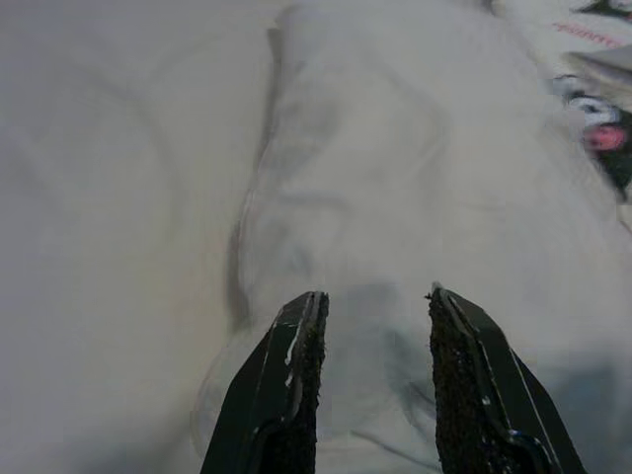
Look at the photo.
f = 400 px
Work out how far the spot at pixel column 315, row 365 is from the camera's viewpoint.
10.0 centimeters
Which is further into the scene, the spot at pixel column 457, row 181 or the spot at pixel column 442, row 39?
the spot at pixel column 442, row 39
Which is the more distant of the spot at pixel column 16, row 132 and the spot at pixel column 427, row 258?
the spot at pixel column 16, row 132
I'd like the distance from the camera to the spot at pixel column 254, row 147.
50.1 centimeters
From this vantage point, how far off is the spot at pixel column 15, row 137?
46.9 centimeters
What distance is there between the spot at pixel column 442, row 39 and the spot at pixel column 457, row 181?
22.8 centimeters
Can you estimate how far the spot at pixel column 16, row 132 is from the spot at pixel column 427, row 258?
49.6 centimeters
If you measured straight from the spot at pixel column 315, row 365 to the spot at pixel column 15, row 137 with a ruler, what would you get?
53.4 centimeters
